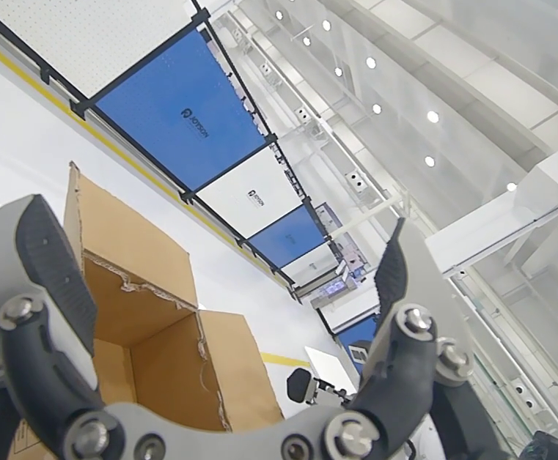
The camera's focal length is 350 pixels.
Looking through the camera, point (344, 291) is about 720cm away.
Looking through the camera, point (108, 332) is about 57cm away.
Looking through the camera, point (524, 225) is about 689cm away.
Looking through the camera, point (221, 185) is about 354cm away.
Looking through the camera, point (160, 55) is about 224cm away.
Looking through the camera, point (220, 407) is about 53cm away.
